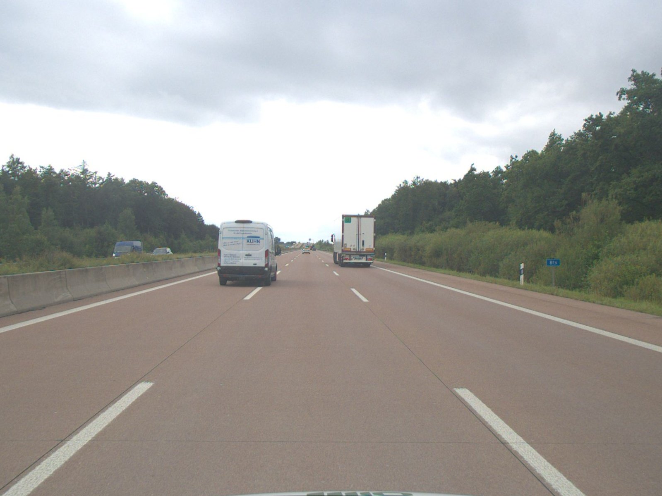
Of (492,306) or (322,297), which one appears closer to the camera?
(492,306)

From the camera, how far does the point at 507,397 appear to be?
698cm

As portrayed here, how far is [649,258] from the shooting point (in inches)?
1168

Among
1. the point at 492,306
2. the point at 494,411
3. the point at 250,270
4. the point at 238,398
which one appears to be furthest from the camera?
the point at 250,270

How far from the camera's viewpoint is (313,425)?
19.1 ft

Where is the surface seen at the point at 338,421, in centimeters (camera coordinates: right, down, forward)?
(6, 146, 589)

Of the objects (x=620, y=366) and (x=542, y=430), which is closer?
(x=542, y=430)

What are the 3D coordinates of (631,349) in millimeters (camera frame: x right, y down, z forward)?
(4671, 1496, 10441)

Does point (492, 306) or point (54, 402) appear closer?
point (54, 402)

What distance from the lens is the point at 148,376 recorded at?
786 cm

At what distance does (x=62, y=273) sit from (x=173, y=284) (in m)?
8.18

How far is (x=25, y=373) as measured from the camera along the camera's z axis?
7.91 m

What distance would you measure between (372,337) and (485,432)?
5.78 metres

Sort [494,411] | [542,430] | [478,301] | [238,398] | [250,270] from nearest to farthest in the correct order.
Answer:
[542,430] → [494,411] → [238,398] → [478,301] → [250,270]

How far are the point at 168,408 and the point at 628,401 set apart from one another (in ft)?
15.0

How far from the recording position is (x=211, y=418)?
235 inches

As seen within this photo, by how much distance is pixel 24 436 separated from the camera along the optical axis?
17.6 ft

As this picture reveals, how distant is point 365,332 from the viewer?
1205 cm

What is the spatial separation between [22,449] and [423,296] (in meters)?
17.0

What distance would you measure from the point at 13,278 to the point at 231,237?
30.6 feet

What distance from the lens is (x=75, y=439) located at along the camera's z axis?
5.25 metres

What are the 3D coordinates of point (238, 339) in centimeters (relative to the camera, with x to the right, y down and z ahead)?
(-152, 144, 1095)

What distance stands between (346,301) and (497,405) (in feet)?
40.0
